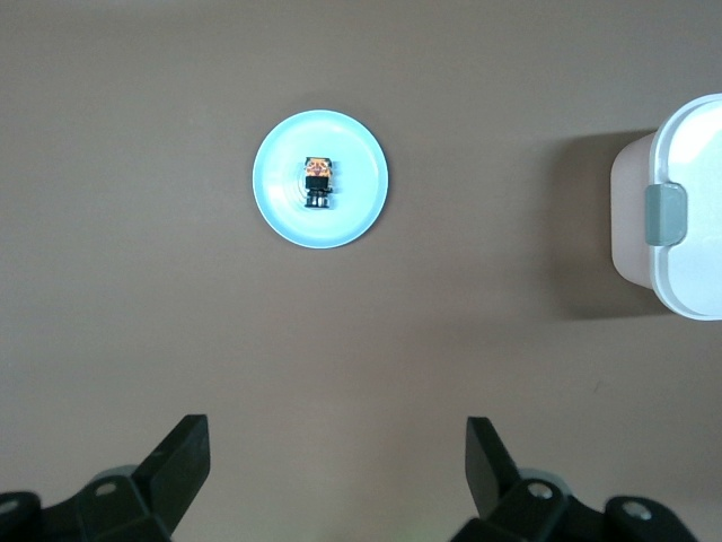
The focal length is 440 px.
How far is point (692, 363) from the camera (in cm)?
62.8
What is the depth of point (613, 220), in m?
0.60
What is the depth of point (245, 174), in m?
0.61
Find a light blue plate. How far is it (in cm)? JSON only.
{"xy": [329, 134], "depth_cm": 59.7}
